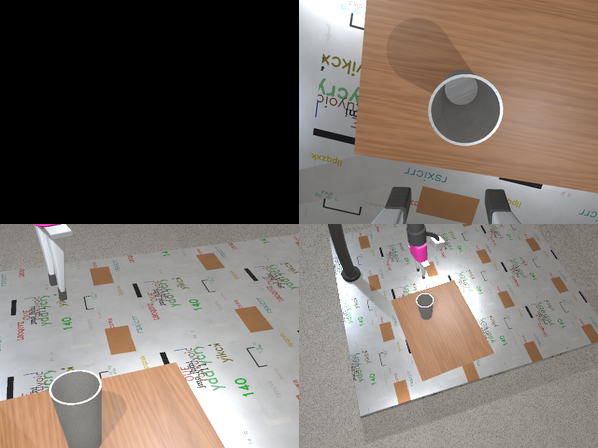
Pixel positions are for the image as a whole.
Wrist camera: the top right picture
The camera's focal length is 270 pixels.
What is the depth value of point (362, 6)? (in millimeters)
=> Roughly 343 mm from the viewpoint.
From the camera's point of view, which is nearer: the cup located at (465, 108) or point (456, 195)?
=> The cup located at (465, 108) is closest.
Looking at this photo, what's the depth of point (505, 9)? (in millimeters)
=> About 342 mm.
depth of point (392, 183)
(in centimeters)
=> It's about 41.6 cm away.
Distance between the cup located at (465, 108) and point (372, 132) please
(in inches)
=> About 5.6 in apart.
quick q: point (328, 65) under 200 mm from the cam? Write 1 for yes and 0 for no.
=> 0
